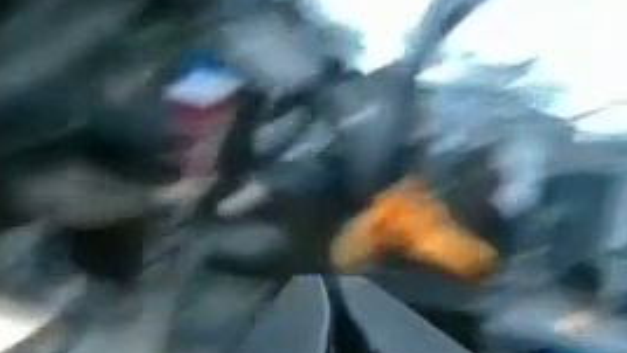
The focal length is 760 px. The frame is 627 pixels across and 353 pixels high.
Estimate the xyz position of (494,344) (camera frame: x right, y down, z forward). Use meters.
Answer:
(0.260, 0.244, 1.114)

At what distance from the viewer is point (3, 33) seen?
211 millimetres

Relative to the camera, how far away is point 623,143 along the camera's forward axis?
3.537 m

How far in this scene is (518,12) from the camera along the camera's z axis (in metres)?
3.524

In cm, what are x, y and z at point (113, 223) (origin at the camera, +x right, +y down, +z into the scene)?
(-5.6, 1.3, 20.6)

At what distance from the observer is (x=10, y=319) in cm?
116.2

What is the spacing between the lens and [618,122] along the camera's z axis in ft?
11.576

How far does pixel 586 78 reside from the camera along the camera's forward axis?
3.538 metres

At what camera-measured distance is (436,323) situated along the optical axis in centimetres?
108.2

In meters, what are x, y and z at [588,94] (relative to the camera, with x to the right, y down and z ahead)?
(1.244, -0.372, 3.539)

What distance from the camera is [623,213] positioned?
354.4 centimetres

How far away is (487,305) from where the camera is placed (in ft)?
3.659
